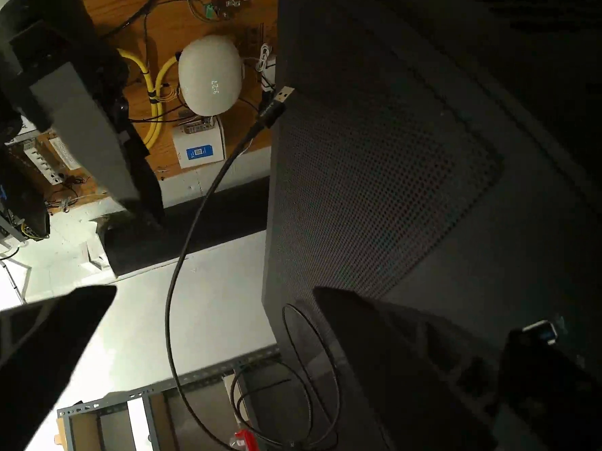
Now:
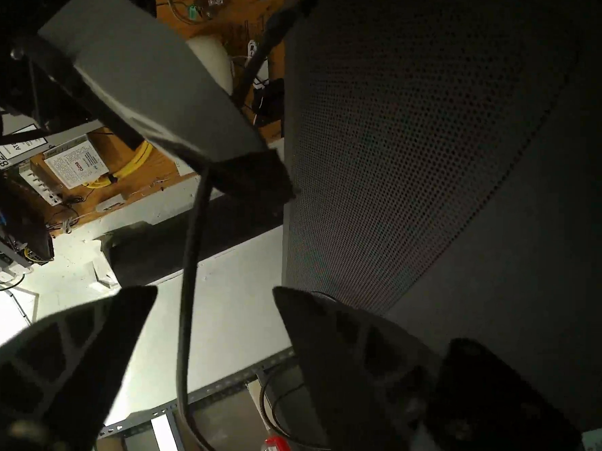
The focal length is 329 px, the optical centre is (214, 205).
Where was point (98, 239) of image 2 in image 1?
[95, 221]
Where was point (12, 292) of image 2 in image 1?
[5, 263]
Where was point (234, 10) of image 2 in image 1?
[250, 12]
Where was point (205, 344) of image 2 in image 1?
[188, 334]
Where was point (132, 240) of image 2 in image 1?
[128, 225]
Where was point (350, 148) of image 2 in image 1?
[319, 191]
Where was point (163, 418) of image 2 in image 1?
[139, 401]
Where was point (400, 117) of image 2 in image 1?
[356, 180]
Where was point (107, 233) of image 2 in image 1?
[104, 215]
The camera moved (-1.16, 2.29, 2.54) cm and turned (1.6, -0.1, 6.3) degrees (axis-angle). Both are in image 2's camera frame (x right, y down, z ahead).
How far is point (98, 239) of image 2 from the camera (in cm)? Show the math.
Same point in image 1: (95, 221)
Lens distortion: small
Without the rotation = (95, 221) rotated by (-1.6, 0.1, -6.3) degrees = (98, 243)
Shift in y = 243 − 239 = 4 px, too small to triangulate
Depth by eye ≈ 169.3 cm
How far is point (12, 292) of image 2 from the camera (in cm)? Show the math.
Same point in image 1: (5, 263)
Lens distortion: too large to triangulate
Depth by eye ≈ 171.9 cm
